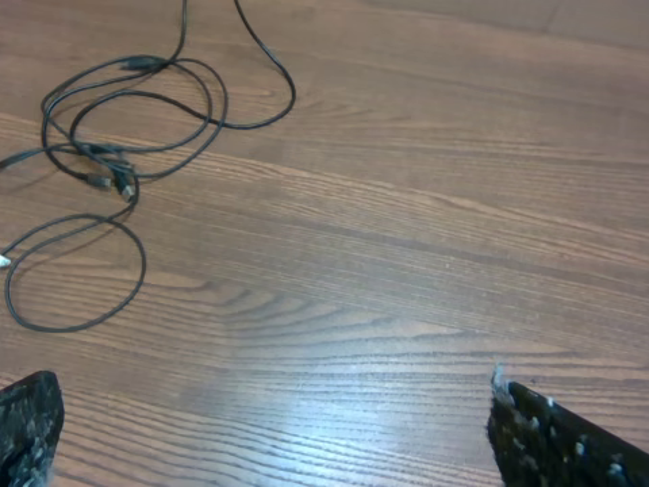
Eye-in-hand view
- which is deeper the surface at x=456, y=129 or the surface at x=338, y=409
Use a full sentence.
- Between the surface at x=456, y=129 and the surface at x=338, y=409, the object deeper in the scene is the surface at x=456, y=129.
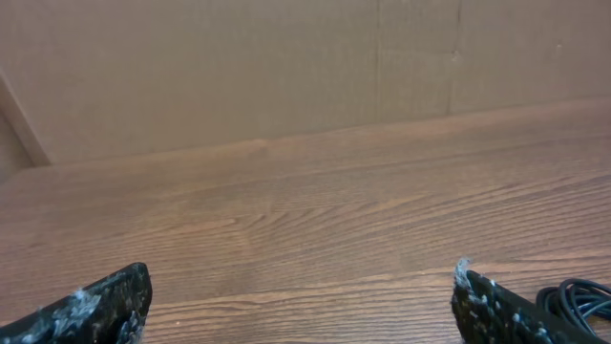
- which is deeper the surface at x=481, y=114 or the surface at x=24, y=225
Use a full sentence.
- Between the surface at x=481, y=114 and the surface at x=24, y=225, the object deeper in the scene is the surface at x=481, y=114.
